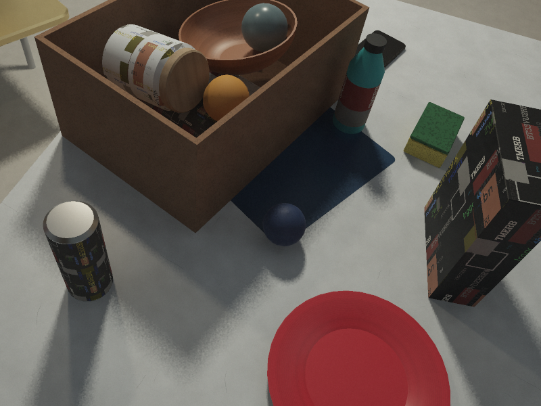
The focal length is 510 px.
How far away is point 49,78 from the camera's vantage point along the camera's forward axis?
0.66 metres

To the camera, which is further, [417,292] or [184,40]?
[184,40]

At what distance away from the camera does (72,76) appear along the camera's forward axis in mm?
621

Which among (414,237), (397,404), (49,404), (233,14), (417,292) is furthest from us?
(233,14)

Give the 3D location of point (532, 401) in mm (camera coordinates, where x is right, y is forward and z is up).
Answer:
(307, 598, -232)

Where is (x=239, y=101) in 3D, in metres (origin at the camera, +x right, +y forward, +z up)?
(-0.040, 0.656, 0.131)

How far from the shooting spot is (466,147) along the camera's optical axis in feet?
2.08

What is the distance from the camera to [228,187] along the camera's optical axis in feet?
2.25

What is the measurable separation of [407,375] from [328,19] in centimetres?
53.2

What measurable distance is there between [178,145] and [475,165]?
13.47 inches

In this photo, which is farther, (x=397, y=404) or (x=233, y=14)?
(x=233, y=14)

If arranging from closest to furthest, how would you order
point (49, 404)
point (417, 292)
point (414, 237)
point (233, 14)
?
1. point (49, 404)
2. point (417, 292)
3. point (414, 237)
4. point (233, 14)

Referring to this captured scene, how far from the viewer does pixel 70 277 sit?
0.55m

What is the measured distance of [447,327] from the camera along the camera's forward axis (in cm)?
64.2

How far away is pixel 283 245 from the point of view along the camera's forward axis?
2.180 feet

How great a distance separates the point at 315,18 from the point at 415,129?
0.24 metres

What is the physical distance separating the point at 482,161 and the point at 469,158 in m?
0.04

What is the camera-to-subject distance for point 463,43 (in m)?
1.03

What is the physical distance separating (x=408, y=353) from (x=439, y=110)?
41.9 centimetres

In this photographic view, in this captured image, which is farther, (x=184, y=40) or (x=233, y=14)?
(x=233, y=14)

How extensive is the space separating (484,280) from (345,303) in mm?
167

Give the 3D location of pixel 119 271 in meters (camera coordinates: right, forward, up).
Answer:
(-0.187, 0.632, -0.085)

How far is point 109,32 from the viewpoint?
70.5 cm
